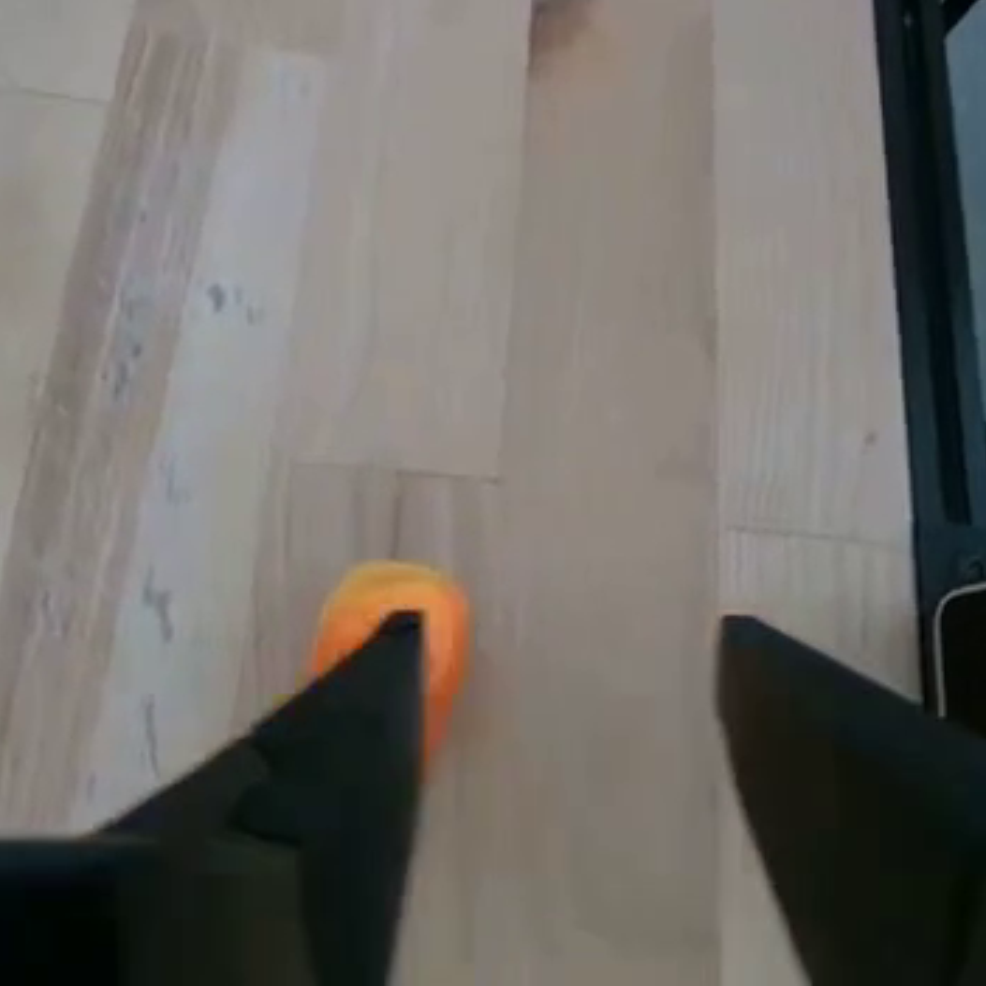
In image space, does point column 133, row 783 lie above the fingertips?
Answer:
No.
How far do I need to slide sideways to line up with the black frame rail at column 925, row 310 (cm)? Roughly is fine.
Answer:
Right by 9 centimetres.
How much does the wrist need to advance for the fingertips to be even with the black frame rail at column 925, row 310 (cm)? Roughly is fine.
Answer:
12 centimetres.
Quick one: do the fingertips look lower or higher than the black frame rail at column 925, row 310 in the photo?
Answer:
Lower.
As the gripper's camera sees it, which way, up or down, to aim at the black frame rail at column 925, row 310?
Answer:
Up.
